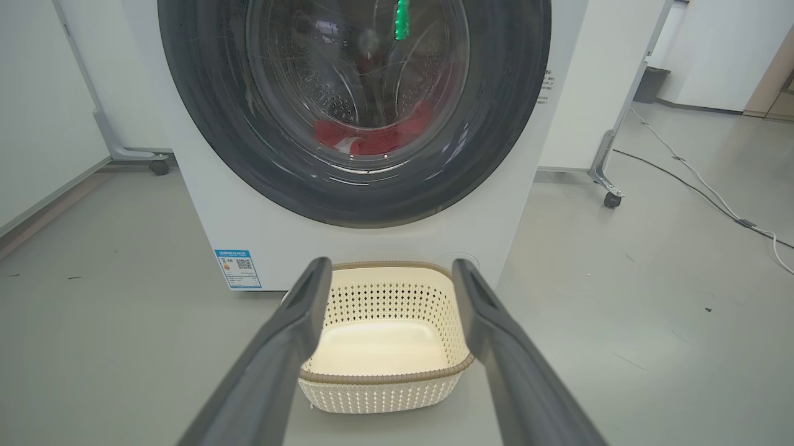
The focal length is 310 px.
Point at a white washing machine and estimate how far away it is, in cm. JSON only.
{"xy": [356, 110], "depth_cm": 48.3}
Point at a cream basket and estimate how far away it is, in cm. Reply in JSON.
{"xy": [389, 360], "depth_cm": 56.0}
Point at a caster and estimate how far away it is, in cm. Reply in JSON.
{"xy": [610, 200], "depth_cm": 107.6}
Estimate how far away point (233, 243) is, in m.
0.561
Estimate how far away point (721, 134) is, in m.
2.016
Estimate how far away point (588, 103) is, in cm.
100.6
